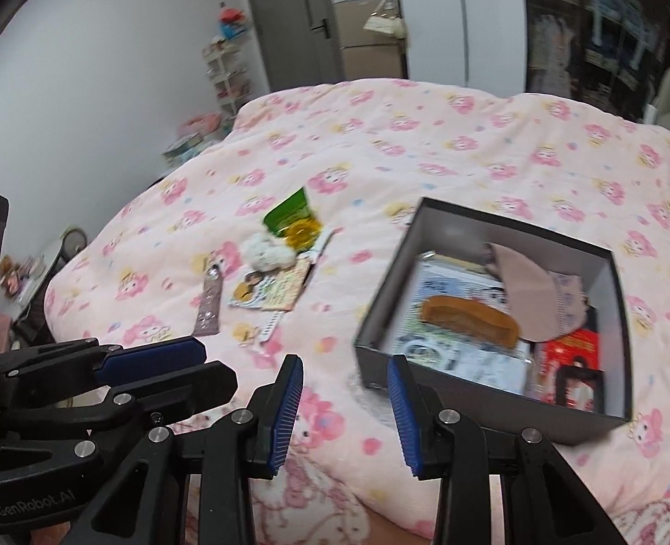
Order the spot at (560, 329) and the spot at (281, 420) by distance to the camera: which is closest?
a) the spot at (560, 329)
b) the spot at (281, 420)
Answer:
b
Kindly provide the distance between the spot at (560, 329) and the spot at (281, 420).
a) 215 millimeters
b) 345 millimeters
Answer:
b
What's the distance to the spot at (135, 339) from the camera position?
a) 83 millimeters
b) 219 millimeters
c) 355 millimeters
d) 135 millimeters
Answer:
c
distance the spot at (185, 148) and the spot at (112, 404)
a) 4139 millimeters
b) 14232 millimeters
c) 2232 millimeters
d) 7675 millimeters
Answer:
c
